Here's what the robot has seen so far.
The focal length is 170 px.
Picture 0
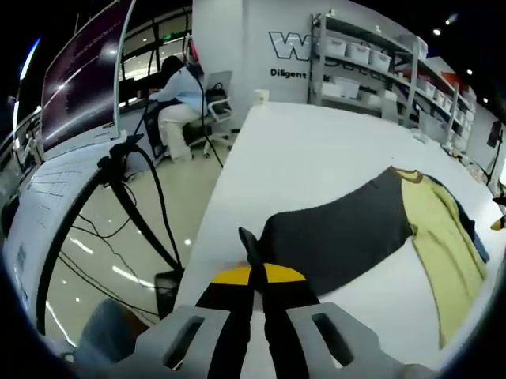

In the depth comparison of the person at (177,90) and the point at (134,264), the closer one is the point at (134,264).
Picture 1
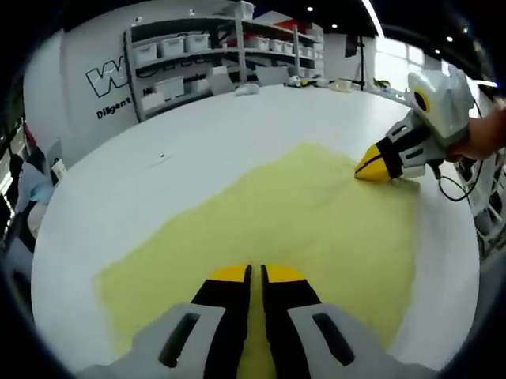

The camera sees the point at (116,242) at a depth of 14.2 cm.
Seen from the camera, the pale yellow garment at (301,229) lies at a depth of 14.8 cm.
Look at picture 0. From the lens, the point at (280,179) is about 30.8 cm away.
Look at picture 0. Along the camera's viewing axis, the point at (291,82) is 210.1 cm out.
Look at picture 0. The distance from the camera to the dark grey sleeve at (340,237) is 20.6 cm.
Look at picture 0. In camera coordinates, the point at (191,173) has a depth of 167.1 cm.
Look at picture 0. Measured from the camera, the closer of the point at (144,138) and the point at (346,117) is the point at (346,117).
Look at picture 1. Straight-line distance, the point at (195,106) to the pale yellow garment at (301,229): 76.6 cm.
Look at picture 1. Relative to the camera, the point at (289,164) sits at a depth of 22.9 cm.
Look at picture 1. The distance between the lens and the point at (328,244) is 13.4 cm.
